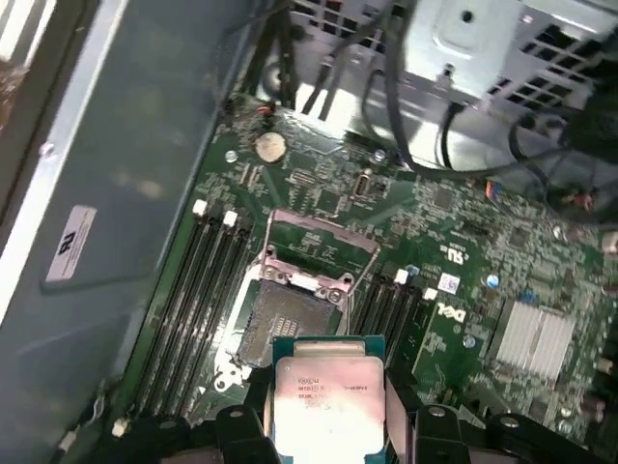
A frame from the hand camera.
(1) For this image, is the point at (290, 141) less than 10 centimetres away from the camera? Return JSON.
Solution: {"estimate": false}
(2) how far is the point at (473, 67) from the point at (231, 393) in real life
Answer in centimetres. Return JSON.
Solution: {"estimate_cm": 24.1}
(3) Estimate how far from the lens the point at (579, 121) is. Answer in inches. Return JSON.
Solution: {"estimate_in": 8.2}
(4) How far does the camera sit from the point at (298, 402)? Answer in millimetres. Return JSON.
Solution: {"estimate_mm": 143}
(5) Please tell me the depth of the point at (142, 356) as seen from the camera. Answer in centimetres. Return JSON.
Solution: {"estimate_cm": 25.5}
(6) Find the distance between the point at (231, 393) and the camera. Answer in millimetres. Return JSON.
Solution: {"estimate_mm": 256}
